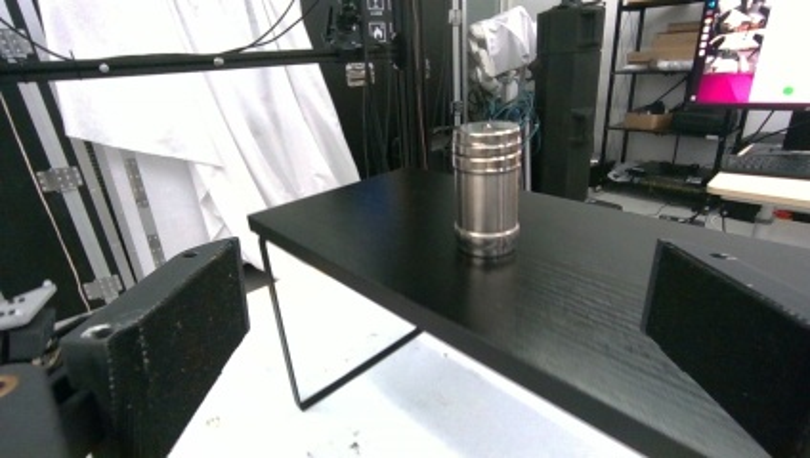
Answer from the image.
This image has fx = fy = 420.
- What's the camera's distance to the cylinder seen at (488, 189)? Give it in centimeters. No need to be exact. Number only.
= 25
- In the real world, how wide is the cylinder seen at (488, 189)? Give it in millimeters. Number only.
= 38
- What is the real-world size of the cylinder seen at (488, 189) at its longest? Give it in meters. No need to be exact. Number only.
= 0.08
